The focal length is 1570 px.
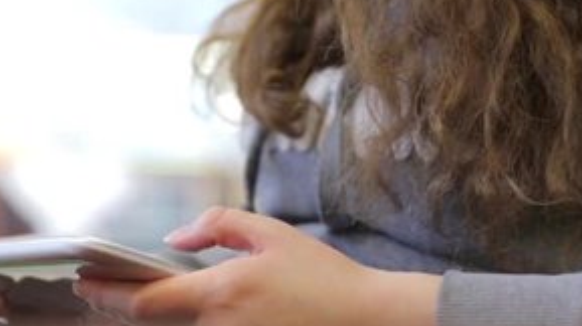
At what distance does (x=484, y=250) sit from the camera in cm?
93

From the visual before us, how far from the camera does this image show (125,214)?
5.77 m

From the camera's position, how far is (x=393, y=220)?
98 centimetres

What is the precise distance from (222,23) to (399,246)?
400mm

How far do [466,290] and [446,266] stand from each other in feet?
0.81

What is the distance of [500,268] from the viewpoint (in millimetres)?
924

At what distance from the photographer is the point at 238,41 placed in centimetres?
127

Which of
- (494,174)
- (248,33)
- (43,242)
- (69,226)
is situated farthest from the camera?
(69,226)

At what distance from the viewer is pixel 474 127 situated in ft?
2.97

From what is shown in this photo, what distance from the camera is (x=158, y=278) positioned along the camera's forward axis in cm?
76

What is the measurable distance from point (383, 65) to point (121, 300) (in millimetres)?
264

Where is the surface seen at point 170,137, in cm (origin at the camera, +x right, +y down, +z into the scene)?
(-46, -10, 595)

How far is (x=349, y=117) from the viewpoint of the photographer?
1.02m

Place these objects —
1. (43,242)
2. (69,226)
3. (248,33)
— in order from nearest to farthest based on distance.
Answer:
(43,242), (248,33), (69,226)

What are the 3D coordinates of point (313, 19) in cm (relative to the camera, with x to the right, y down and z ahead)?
(2, -11, 121)

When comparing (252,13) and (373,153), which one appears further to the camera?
(252,13)

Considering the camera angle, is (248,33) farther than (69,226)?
No

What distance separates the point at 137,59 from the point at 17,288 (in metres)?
5.30

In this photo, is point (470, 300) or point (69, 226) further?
point (69, 226)

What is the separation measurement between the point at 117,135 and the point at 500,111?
5.06 metres

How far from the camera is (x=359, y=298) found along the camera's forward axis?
72cm

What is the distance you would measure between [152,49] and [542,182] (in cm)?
546

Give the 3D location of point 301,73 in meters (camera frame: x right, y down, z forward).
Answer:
(0.01, -0.07, 1.19)
